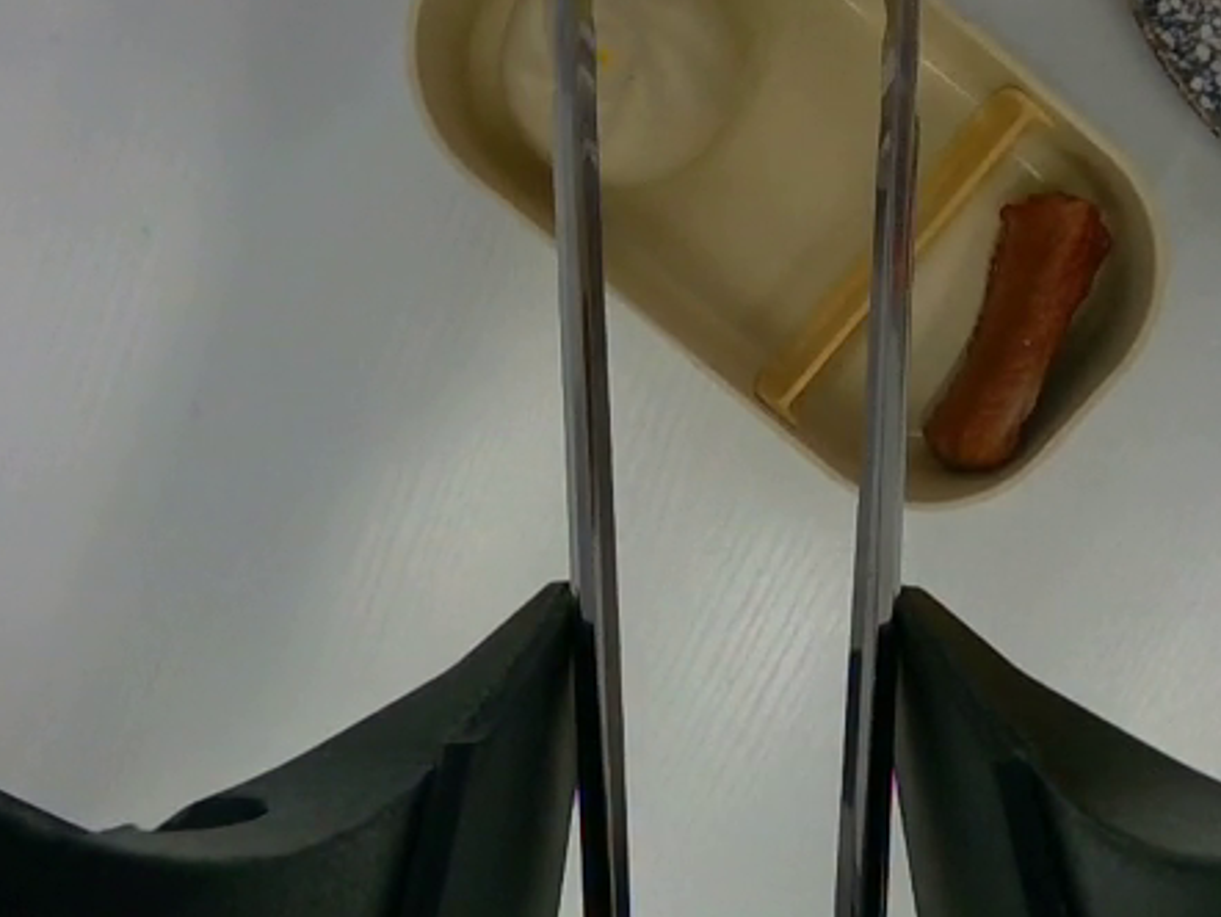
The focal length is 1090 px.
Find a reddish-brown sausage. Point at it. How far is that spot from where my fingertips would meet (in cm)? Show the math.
Where the fingertips would meet: pixel (733, 611), depth ≈ 14.9 cm
Reddish-brown sausage: pixel (1020, 327), depth ≈ 26.8 cm
Ahead = object depth − fingertip depth = 26.8 − 14.9 = 11.9 cm
Right of the fingertips ≈ 7.0 cm
Down from the fingertips ≈ -5.5 cm
Distance = √(ahead² + right² + down²) = √(11.9² + 7.0² + (-5.5)²) = 14.9 cm
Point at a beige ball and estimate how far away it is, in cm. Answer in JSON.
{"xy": [653, 42], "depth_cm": 25.4}
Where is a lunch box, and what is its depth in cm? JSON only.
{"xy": [443, 59], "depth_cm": 26.1}
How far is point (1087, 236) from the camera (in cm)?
26.0
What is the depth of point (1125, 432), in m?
0.303
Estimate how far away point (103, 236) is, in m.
0.313
